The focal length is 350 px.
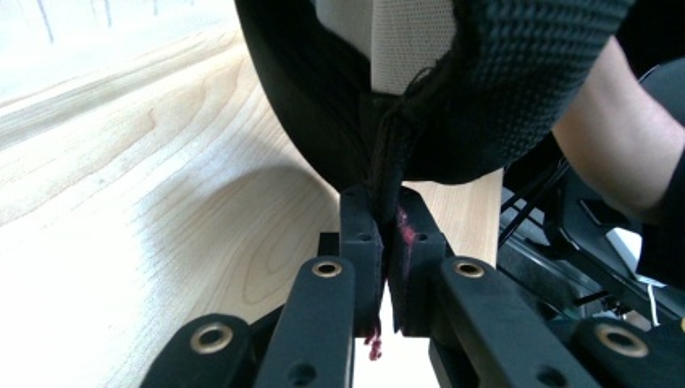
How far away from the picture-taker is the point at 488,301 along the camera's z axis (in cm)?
6.3

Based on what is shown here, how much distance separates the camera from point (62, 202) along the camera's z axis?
0.197 m

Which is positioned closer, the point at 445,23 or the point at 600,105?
the point at 445,23

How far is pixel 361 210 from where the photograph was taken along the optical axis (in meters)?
0.094

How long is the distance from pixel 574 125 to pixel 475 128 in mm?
175

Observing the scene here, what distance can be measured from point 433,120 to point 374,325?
0.050 meters

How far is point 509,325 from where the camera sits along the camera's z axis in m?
0.057

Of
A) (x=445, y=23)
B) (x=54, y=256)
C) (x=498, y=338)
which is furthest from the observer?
(x=54, y=256)

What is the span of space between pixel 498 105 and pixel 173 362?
79 millimetres

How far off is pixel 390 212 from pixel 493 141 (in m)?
0.031

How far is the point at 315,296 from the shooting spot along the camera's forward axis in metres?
0.064

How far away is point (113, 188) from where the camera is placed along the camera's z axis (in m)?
0.227

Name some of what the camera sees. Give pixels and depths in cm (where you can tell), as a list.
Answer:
- cap [519, 89]: 7.4 cm
- forearm [622, 146]

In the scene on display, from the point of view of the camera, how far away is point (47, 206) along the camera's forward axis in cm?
19.0

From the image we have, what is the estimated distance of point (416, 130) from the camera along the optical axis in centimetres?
8.2

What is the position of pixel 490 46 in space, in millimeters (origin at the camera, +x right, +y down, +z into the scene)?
(28, -28, 65)

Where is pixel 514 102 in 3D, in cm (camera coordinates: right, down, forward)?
(3.8, -2.0, 7.7)

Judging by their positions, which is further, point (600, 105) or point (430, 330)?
point (600, 105)
